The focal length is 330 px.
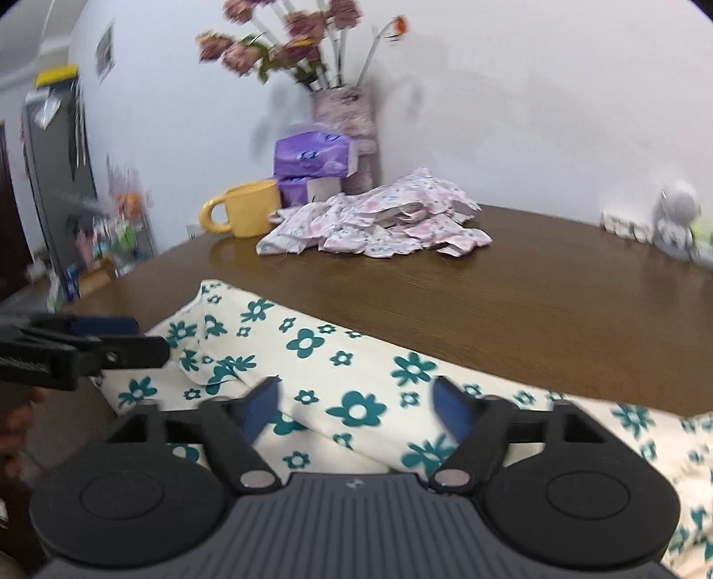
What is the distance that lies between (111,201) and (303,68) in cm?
173.6

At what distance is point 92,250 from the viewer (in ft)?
4.991

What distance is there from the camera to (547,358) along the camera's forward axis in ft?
0.739

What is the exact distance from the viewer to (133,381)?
207 millimetres

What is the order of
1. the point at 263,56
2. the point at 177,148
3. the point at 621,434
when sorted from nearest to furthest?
1. the point at 621,434
2. the point at 263,56
3. the point at 177,148

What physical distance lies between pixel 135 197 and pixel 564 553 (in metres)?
1.984

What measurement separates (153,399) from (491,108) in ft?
2.235

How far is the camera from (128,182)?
59.38 inches

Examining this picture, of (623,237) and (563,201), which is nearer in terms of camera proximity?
(623,237)

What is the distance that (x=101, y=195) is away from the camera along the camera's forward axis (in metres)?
1.904

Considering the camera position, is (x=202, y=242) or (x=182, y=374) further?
(x=202, y=242)

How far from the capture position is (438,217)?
0.462 metres

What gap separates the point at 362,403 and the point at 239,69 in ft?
2.044

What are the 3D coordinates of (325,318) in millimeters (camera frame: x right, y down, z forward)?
(-28, 14, 298)

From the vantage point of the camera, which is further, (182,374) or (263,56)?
(263,56)

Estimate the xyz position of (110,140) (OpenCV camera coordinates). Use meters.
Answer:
(-1.537, -1.012, 1.481)

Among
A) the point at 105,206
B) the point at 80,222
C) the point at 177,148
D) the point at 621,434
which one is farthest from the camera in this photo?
the point at 80,222

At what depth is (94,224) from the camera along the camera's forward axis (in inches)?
58.57

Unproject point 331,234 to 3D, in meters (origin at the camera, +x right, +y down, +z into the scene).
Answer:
(-0.032, -0.087, 0.421)

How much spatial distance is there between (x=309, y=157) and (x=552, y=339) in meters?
0.467

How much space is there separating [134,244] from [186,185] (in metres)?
0.597

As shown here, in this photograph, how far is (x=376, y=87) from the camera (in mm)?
623

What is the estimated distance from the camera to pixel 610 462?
0.161ft
